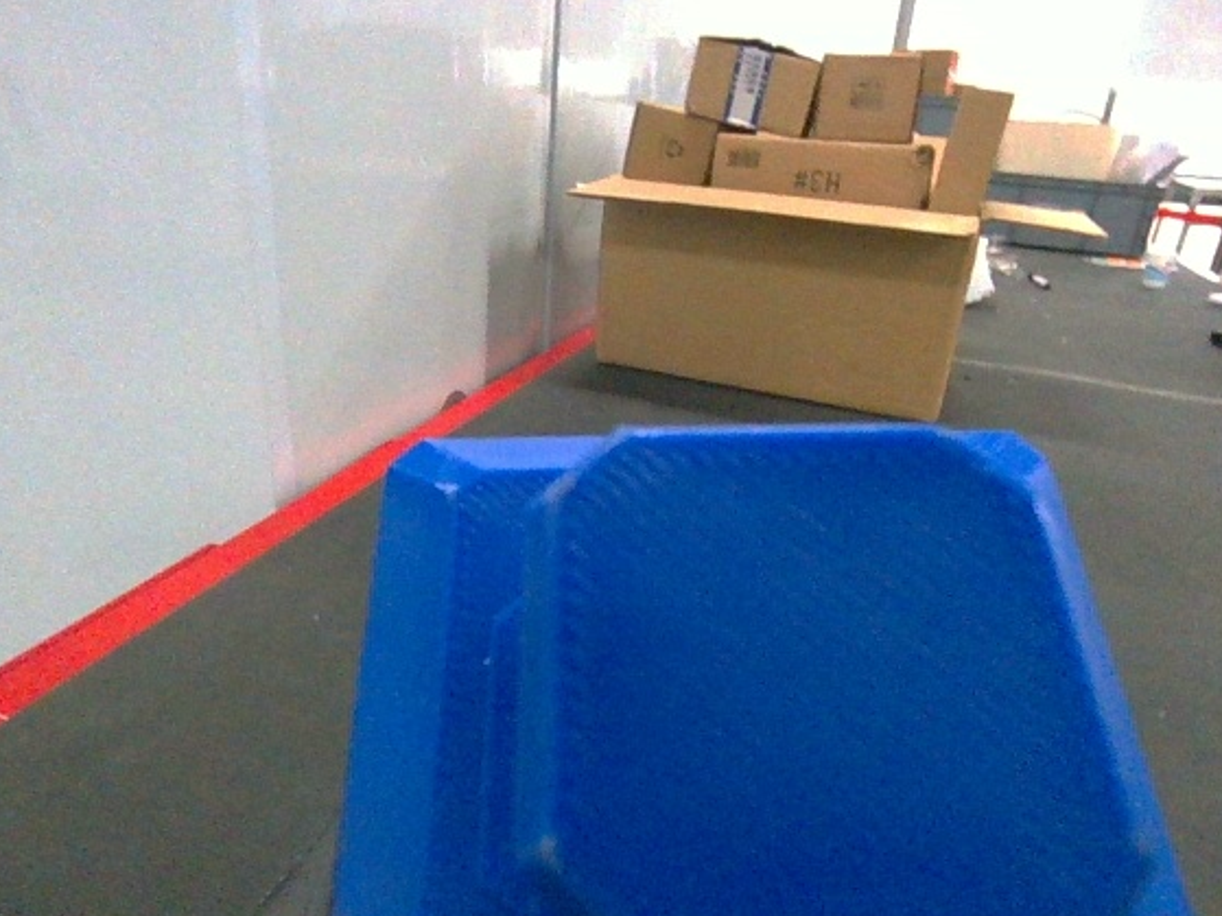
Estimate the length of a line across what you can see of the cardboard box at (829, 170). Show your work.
Real span: about 26.3 cm
Edges: (713, 164), (929, 177)
Span in pixels = sqrt((929 - 713)^2 + (177 - 164)^2) = 216 px
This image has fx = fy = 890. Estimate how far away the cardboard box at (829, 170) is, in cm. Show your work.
Distance from the camera = focal length * real span / span in pixels = 890 * 26.3 / 216 = 108.4 cm
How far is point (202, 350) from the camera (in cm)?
69.4
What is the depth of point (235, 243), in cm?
70.3
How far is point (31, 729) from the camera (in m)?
0.51
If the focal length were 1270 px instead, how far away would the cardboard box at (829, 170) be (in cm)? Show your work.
Distance from the camera = focal length * real span / span in pixels = 1270 * 26.3 / 216 = 154.6 cm
